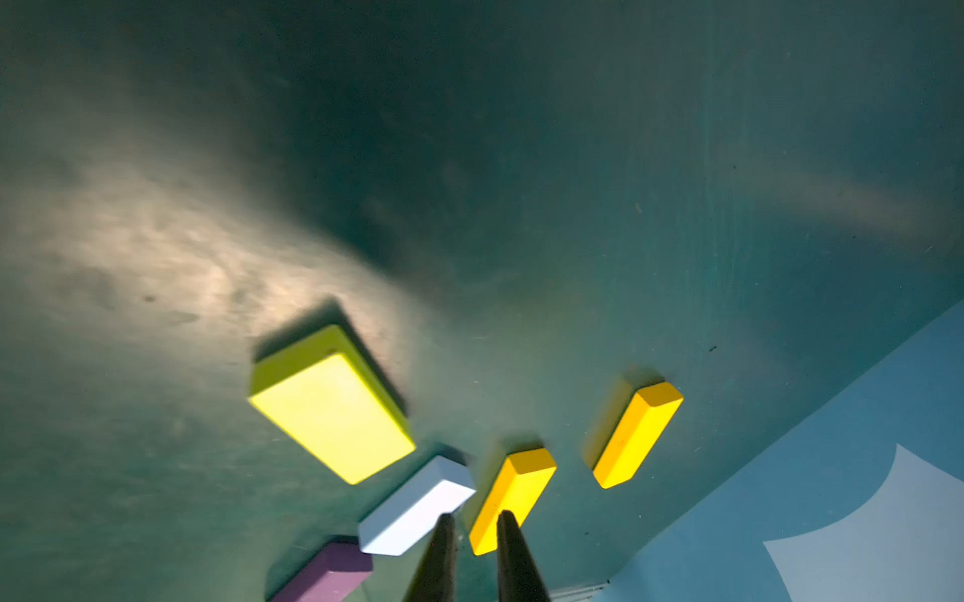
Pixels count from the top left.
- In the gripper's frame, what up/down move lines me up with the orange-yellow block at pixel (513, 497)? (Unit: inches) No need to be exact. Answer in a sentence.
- The up/down offset of the orange-yellow block at pixel (513, 497) from the tool axis, in the end effector's frame, is 4 in down.
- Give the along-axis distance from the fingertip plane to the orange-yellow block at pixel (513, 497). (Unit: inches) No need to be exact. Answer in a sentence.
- The along-axis distance from the fingertips to the orange-yellow block at pixel (513, 497) works out to 3 in.
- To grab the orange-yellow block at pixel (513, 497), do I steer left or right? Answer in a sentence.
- To grasp the orange-yellow block at pixel (513, 497), the jaws have to slide right.
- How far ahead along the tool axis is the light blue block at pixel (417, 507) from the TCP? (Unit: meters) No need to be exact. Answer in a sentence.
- Moving straight along its axis, the tool tip reaches the level of the light blue block at pixel (417, 507) after 0.05 m.
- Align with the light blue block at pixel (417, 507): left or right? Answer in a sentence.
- Compared with the jaws, the light blue block at pixel (417, 507) is off to the left.
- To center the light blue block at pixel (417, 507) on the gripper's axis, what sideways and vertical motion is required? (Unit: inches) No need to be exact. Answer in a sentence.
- To center the light blue block at pixel (417, 507) on the tool axis, the gripper moves 1 in left and 3 in down.
